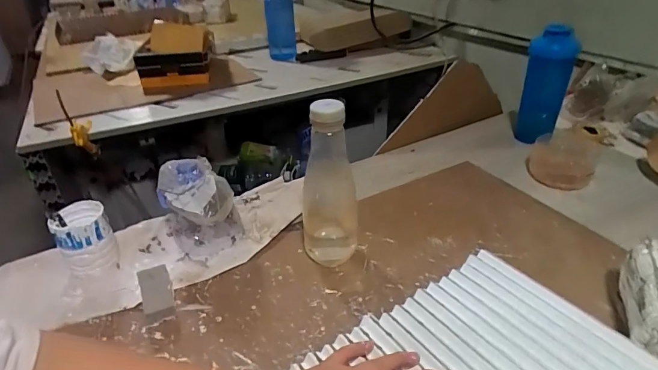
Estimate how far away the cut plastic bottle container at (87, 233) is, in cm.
55.2
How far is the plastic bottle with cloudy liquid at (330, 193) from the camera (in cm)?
51.8
